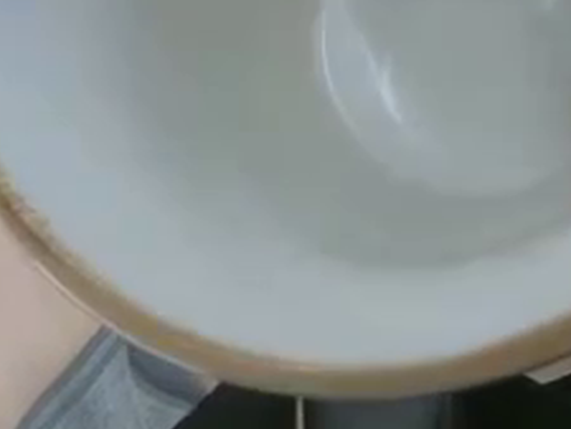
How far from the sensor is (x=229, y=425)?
78 mm

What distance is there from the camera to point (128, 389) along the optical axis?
0.370m

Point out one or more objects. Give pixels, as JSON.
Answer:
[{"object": "white mug", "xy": [445, 46]}]

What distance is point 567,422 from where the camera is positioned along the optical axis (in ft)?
0.255

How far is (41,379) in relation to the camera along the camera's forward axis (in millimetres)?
405

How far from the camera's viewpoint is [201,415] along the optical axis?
0.081 meters

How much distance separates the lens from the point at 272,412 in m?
0.083
